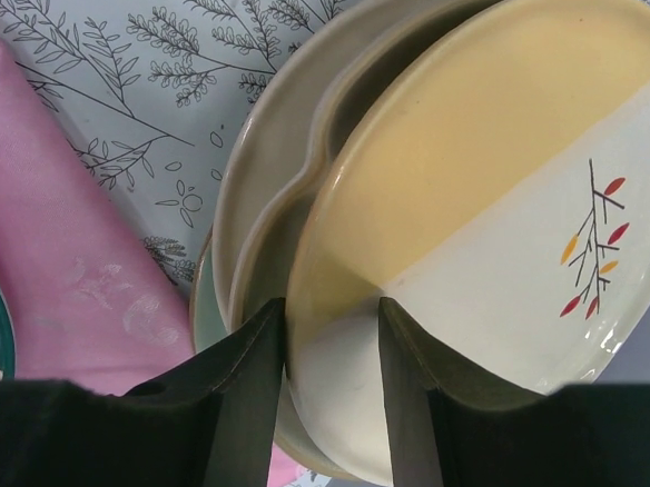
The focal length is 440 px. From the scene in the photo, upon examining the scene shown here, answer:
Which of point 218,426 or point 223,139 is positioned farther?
point 223,139

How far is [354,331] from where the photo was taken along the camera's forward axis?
145 millimetres

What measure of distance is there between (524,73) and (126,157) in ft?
0.481

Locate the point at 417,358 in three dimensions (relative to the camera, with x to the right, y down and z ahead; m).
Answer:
(0.019, 0.024, 0.089)

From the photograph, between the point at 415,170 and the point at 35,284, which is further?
the point at 35,284

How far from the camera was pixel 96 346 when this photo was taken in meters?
0.190

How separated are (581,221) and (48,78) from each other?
211 millimetres

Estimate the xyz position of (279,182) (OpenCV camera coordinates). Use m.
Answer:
(-0.016, -0.021, 0.153)

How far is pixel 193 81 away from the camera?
6.72 inches

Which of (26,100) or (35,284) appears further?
(35,284)

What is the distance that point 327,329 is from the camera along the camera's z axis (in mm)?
139

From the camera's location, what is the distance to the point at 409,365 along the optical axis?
0.086 m

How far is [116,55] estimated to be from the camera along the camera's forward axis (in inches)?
6.19

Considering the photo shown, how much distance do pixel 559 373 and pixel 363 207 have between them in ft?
0.532

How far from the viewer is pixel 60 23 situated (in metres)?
0.147

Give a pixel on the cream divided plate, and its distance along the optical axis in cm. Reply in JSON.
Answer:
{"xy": [271, 168], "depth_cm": 15.2}

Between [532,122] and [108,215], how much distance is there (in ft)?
0.510

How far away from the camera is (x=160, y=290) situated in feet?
0.607

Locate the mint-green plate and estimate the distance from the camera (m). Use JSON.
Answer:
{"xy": [202, 312], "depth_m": 0.191}

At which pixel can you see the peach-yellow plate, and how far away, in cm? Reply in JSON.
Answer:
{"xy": [502, 190], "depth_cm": 15.3}
